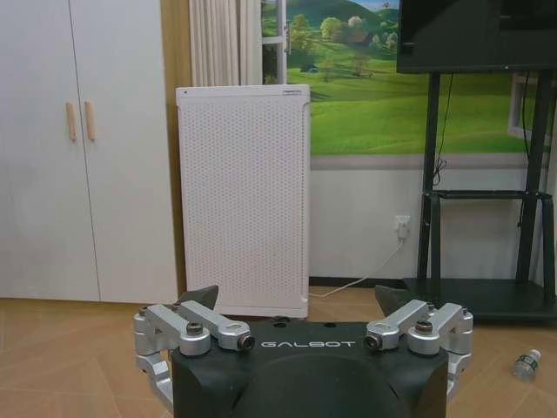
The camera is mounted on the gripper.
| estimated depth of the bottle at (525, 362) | 122 centimeters. |
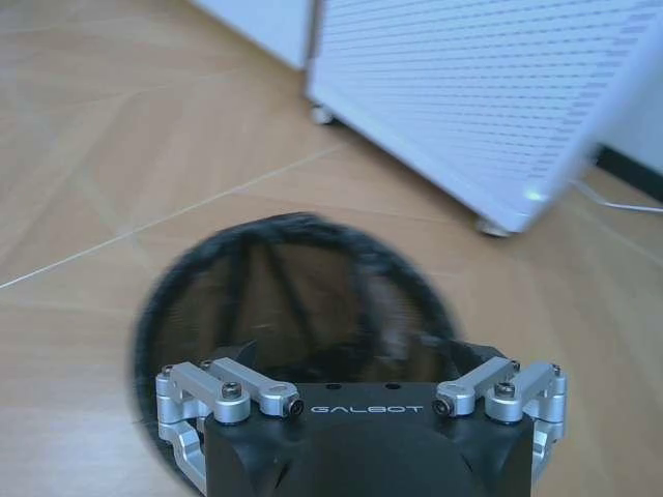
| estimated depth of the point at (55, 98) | 88 centimeters. |
